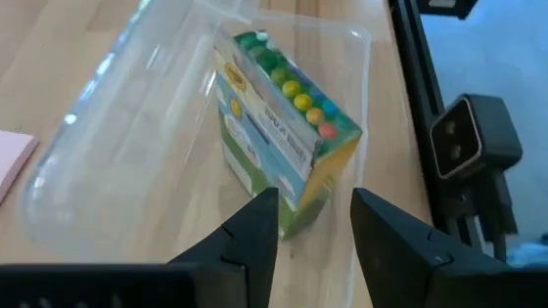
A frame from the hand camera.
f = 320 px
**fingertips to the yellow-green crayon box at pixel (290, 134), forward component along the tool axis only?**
2.8 cm.

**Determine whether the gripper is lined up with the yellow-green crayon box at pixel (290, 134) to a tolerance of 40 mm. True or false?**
True.

